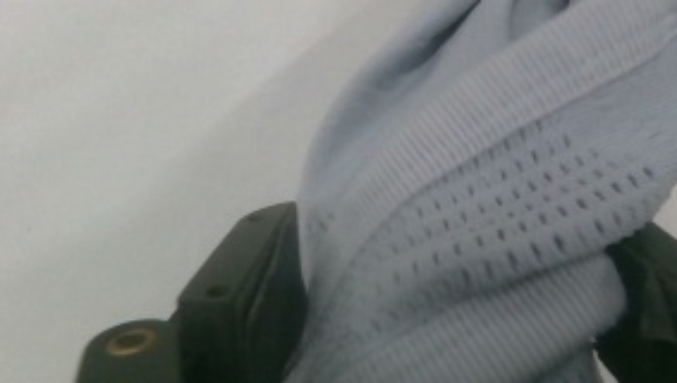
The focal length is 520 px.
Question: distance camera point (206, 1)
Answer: ~19.2 cm.

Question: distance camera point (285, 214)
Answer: ~9.4 cm.

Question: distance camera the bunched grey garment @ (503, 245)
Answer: ~7.3 cm.

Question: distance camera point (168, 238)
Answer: ~16.2 cm.

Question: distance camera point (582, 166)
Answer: ~7.6 cm.

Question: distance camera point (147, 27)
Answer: ~18.6 cm.

